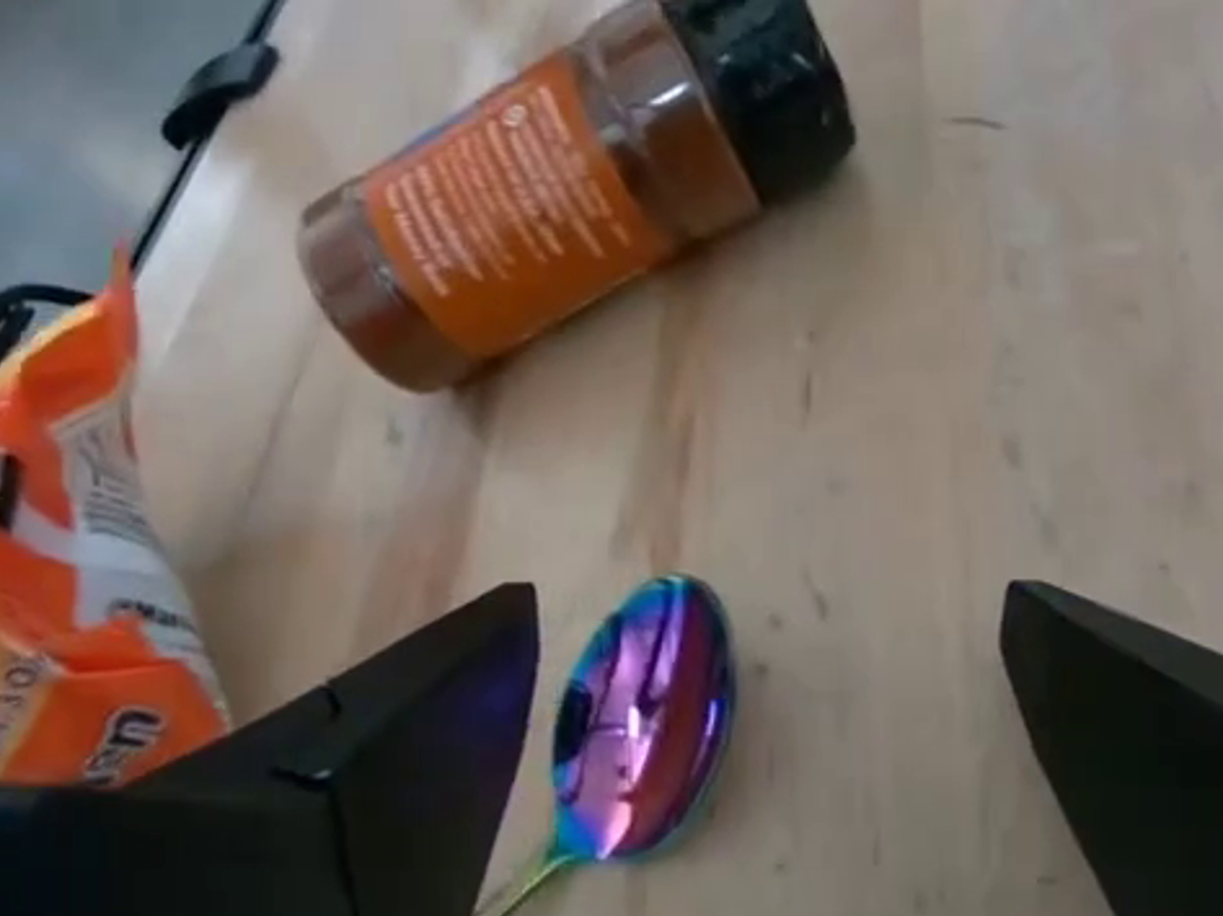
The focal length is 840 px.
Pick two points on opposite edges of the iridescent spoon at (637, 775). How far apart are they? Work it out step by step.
Physical size ≈ 2.4 cm
Endpoints: (553, 741), (700, 800)
Size in pixels = √((700 - 553)² + (800 - 741)²) = 158 px
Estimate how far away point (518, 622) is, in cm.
9.7
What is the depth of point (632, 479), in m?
0.154
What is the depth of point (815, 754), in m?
0.116
